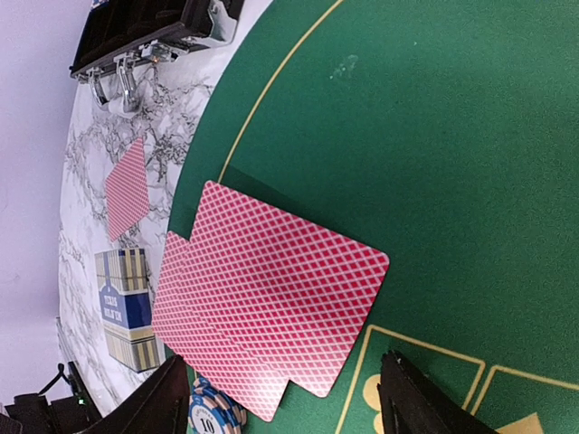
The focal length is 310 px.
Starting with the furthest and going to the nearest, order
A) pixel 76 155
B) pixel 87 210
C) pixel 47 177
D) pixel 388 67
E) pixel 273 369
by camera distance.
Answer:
pixel 47 177
pixel 76 155
pixel 87 210
pixel 273 369
pixel 388 67

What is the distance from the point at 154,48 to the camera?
157 millimetres

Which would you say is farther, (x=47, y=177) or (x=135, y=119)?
(x=47, y=177)

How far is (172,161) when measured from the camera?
0.609 feet

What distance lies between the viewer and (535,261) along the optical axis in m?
0.068

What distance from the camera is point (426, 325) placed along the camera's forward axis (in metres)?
0.088

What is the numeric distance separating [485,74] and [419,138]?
0.031 metres

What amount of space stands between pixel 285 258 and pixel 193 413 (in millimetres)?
114

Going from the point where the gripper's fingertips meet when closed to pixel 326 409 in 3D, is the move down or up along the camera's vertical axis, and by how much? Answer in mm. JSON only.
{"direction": "down", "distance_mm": 28}

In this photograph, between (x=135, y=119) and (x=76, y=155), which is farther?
(x=76, y=155)

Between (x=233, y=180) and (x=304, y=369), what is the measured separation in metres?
0.089

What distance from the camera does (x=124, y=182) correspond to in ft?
0.770

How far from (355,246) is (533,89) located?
0.079 m

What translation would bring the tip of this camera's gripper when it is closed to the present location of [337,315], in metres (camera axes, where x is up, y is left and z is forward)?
(0.016, -0.019, 0.012)

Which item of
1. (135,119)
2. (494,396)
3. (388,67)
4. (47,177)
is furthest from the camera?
(47,177)

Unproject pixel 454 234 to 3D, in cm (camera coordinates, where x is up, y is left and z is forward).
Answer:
(-0.6, -5.2, 8.4)

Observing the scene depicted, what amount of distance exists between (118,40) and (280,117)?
0.153 m

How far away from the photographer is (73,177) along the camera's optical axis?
1.191 ft

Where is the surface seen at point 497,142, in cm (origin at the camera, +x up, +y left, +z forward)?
(2.1, -6.3, 7.5)

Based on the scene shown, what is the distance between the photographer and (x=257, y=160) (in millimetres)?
136

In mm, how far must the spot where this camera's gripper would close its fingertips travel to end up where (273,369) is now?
29

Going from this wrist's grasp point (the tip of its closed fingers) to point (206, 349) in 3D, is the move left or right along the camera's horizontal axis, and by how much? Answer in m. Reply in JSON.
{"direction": "left", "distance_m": 0.038}

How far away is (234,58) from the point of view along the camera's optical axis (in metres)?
0.148

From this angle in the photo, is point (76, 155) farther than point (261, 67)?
Yes

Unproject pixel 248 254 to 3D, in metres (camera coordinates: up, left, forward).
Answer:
(-0.016, 0.014, 0.126)

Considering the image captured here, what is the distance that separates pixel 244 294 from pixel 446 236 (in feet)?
0.269

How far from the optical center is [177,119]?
18.3cm
